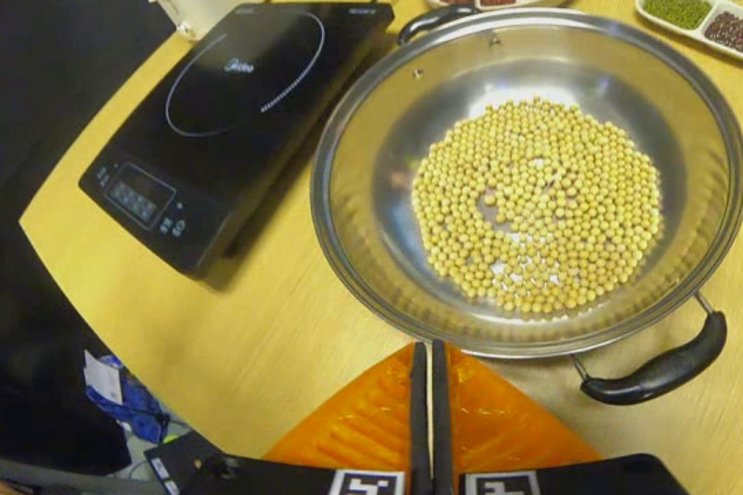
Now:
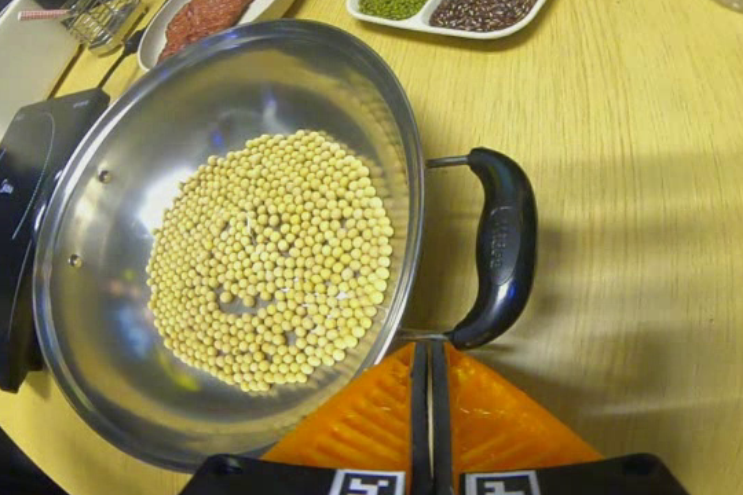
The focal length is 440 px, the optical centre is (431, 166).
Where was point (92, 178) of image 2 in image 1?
[406, 73]
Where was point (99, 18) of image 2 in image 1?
out of view
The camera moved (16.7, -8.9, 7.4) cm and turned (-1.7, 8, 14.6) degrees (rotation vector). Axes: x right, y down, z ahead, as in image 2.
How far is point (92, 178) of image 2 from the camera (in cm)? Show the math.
In image 1: (406, 73)
Lens distortion: too large to triangulate
Estimated depth ≈ 25.0 cm
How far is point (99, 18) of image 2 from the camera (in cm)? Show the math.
In image 1: out of view, so can't triangulate
Estimated depth ≈ 44.3 cm
